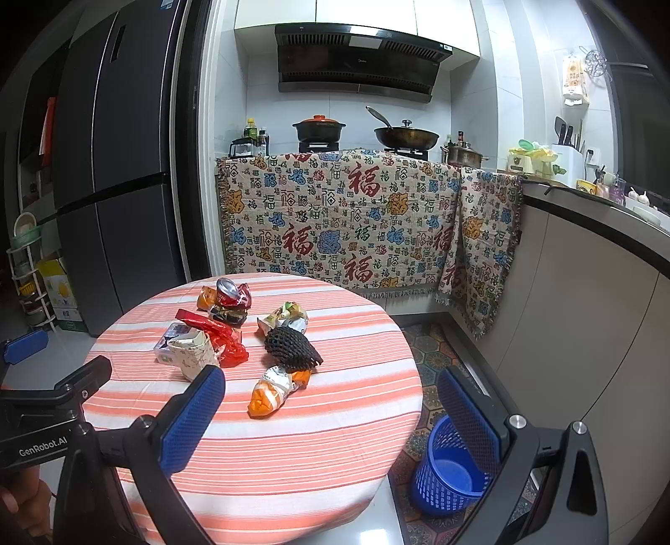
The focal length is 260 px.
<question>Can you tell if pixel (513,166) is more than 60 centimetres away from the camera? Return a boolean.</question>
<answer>true</answer>
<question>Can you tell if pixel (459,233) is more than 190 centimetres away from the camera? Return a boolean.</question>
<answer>false</answer>
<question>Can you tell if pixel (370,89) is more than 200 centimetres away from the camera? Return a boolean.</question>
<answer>false</answer>
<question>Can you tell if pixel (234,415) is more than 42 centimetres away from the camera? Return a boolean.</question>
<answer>false</answer>
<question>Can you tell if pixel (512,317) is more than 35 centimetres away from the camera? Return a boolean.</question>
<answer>true</answer>
